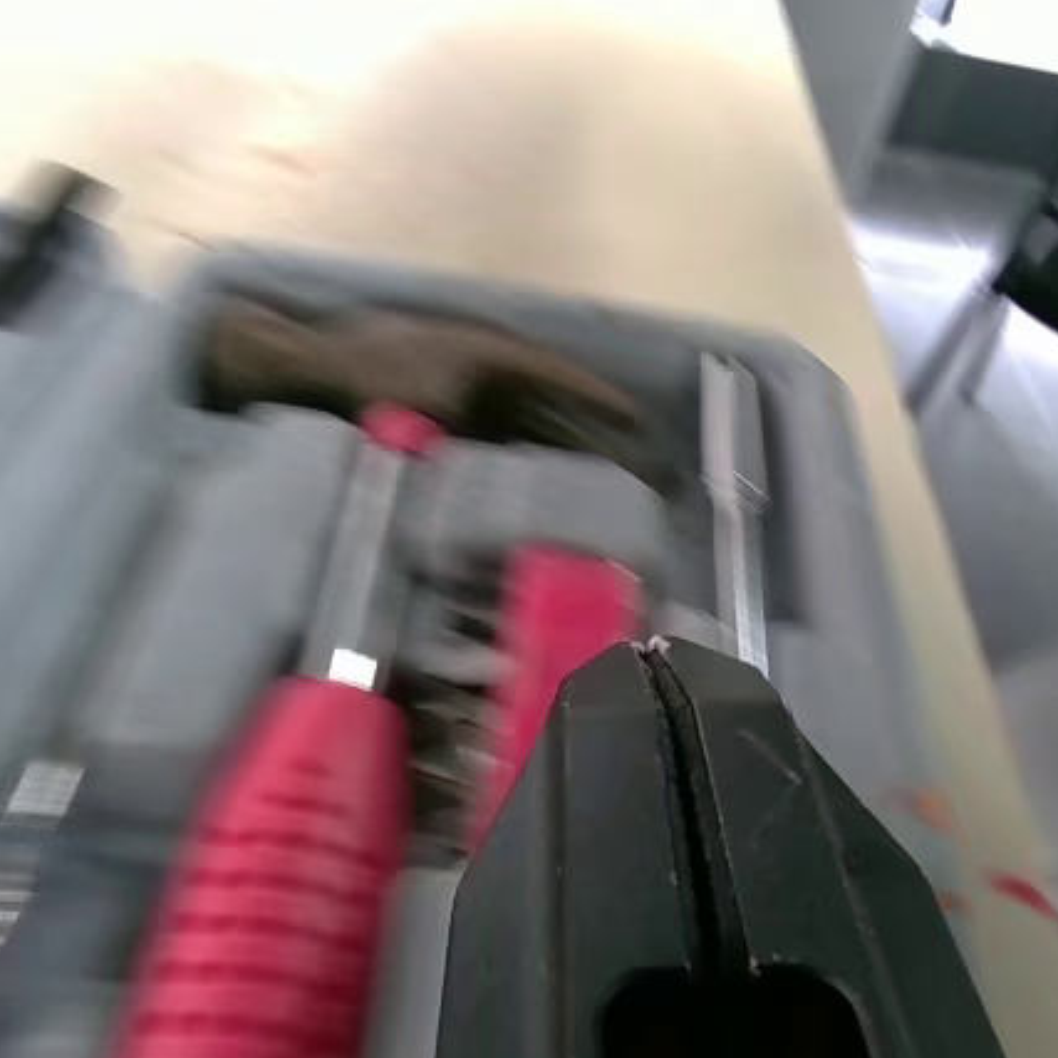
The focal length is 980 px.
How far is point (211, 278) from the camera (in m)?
0.16
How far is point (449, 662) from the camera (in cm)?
12.3
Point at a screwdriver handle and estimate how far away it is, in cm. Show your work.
Position in the image: (244, 1027)
Opposite edges: (161, 913), (375, 953)
Size in pixels = sqrt((375 - 161)**2 + (953 - 913)**2) = 218 px
Real size ~ 2.1 cm
Depth = focal length * real size / size in pixels = 980 * 2.1 / 218 = 9.4 cm
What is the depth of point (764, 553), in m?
0.15
